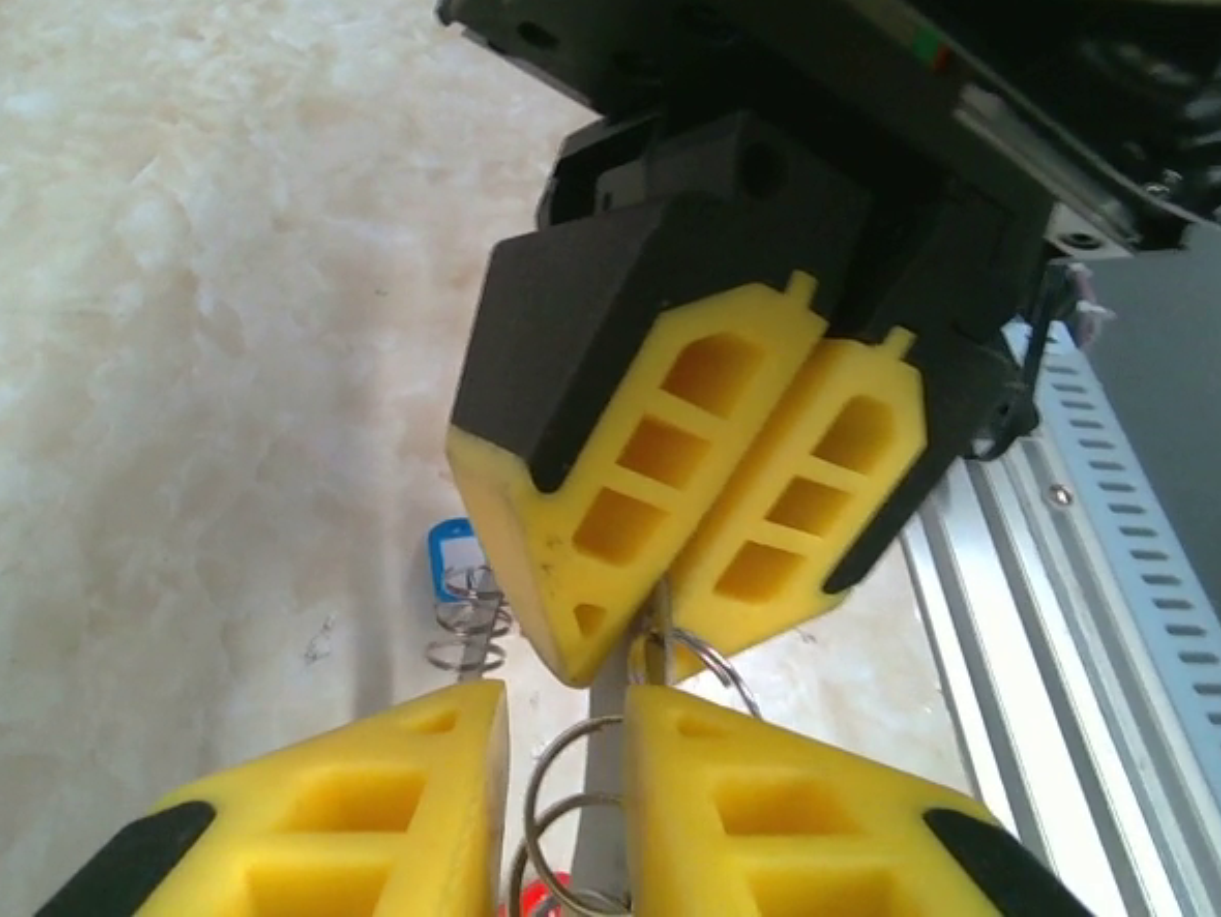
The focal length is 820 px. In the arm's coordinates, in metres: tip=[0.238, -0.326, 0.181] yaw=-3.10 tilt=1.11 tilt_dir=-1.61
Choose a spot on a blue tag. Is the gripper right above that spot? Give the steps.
Blue tag: at (450, 551)
Spot straight below the gripper: (465, 903)
Error right in the picture ≈ -0.014 m
Error up in the picture ≈ 0.105 m
Picture right, in the arm's axes = (cos(yaw), sin(yaw)) = (cos(-3.10), sin(-3.10)) = (-0.999, -0.042)
Picture up, in the arm's axes = (-sin(yaw), cos(yaw)) = (0.042, -0.999)
Move = error right × picture right + error up × picture up = -0.014 × (-0.999, -0.042) + 0.105 × (0.042, -0.999) = (0.018, -0.104) m
New position = tip + move = (0.238, -0.326) + (0.018, -0.104) = (0.256, -0.430) m
Distance to move = √(0.018² + (-0.104)²) = 0.106 m
Lined up (within 0.02 m)? 0.106 ≥ 0.02, so no
